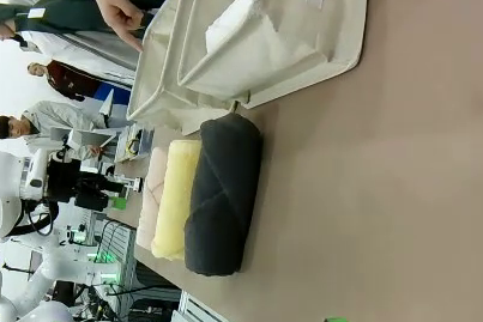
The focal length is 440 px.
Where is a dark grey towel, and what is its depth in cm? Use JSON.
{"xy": [224, 186], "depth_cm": 56.3}
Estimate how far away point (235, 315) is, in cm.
58.7
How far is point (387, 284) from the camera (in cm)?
34.6
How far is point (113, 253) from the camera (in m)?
2.451
